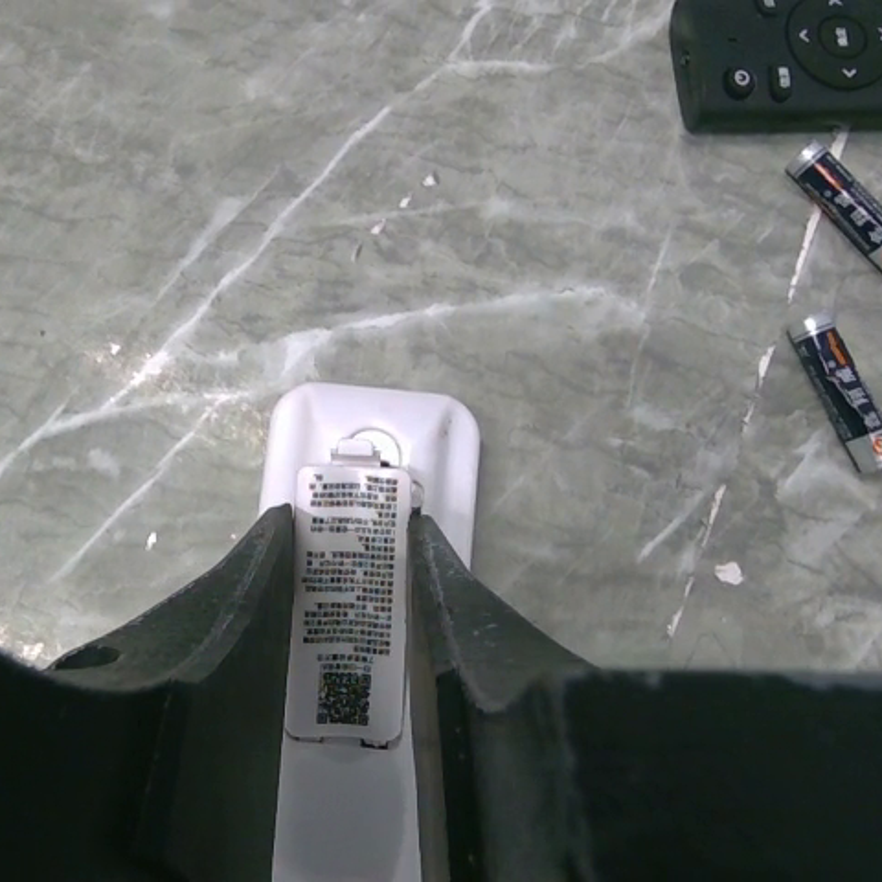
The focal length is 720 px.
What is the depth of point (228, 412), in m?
0.18
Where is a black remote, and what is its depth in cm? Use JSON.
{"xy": [761, 65], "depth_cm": 19.0}
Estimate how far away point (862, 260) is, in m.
0.20
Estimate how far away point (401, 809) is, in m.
0.15
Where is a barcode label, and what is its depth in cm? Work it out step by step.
Location: (344, 689)
Edge pixels: (343, 736), (356, 468)
Apparent size = √((356 − 343)² + (736 − 468)²) = 268 px
True size ≈ 5.4 cm
Depth = focal length × true size / apparent size = 720 × 5.4 / 268 = 14.5 cm
